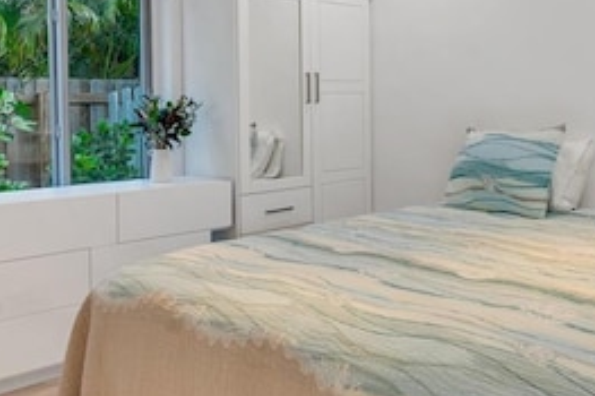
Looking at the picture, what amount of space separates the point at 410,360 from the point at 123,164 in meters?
3.08

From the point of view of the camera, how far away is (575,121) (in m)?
3.36

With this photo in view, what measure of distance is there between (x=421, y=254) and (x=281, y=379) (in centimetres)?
82

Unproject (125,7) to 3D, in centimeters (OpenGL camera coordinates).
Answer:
(-95, 110, -423)

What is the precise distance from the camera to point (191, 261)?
250 cm

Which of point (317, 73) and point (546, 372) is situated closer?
point (546, 372)

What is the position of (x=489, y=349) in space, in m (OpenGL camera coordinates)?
(0.42, -0.33, -1.54)

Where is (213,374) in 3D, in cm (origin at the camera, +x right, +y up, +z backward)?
(-20, -45, -201)

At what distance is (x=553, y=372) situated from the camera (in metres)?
1.41

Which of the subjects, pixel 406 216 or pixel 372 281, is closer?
pixel 372 281

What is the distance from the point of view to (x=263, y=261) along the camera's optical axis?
246cm

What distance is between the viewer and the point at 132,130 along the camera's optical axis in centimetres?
428

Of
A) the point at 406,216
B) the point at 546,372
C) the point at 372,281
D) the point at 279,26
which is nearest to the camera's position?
the point at 546,372

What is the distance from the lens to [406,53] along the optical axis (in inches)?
167

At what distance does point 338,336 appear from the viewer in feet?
5.74

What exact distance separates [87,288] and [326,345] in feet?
6.68

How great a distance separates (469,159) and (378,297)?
64.8 inches

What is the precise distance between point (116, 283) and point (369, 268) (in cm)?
79

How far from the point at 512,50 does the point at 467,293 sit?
207cm

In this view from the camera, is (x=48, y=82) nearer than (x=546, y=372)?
No

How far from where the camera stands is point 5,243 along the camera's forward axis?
3.29 m

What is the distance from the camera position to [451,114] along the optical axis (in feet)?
13.2

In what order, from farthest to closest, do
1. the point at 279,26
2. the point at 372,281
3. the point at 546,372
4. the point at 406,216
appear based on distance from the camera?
1. the point at 279,26
2. the point at 406,216
3. the point at 372,281
4. the point at 546,372
